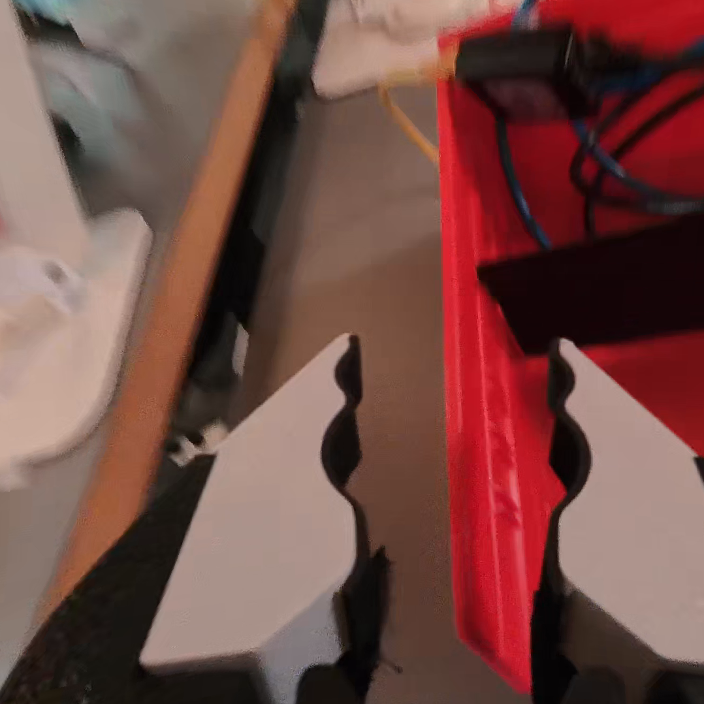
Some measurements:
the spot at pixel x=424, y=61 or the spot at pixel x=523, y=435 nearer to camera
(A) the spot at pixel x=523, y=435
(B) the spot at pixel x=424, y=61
A
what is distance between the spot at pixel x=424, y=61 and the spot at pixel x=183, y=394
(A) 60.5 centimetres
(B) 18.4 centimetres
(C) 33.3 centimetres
C
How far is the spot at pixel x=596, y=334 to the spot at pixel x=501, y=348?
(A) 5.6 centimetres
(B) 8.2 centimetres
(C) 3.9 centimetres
A
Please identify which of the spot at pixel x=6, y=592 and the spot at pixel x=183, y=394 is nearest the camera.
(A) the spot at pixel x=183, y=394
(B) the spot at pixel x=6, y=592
B
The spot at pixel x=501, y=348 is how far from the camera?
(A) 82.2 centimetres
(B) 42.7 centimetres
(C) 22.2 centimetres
C
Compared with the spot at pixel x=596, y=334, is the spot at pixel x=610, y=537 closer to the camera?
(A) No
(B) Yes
B
